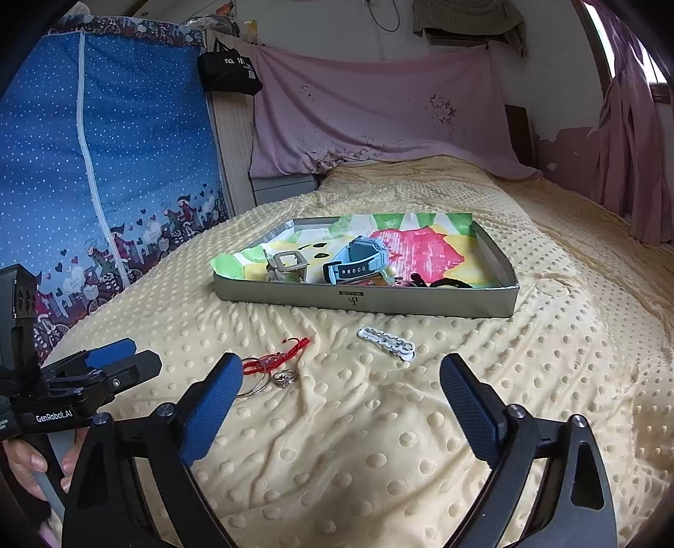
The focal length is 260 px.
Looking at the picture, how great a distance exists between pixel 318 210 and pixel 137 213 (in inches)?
28.26

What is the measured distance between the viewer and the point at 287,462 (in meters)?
0.130

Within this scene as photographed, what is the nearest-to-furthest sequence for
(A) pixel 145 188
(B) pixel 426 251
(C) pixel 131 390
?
(C) pixel 131 390, (B) pixel 426 251, (A) pixel 145 188

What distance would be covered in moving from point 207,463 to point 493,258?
370 mm

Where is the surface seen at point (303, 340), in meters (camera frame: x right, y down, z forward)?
(-0.032, 0.051, 0.234)

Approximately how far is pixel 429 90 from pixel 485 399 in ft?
6.191

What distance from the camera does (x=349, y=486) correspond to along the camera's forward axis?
108 mm

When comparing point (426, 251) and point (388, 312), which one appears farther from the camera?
point (426, 251)

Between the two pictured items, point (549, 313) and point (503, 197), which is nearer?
point (549, 313)

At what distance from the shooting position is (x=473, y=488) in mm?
99

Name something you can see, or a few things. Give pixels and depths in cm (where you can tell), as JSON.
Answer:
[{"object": "white beaded strip", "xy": [388, 341], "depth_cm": 21.7}, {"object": "red cord bracelet", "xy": [273, 357]}, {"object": "pink sheet", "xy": [379, 118], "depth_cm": 141.8}, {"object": "blue printed wardrobe", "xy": [104, 168]}, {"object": "small ring", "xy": [285, 377]}, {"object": "blue watch", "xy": [357, 264], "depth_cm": 29.2}]

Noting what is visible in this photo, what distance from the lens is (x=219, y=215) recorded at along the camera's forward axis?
1191 mm

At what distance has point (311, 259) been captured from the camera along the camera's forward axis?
0.389m

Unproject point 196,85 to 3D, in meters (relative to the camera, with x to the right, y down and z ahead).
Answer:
(-0.731, -1.017, 0.879)

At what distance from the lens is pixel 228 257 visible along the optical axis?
33.3 centimetres

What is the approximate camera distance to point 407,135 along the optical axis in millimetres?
1375

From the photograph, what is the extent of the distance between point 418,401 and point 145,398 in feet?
0.789

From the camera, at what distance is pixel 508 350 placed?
17.2 centimetres
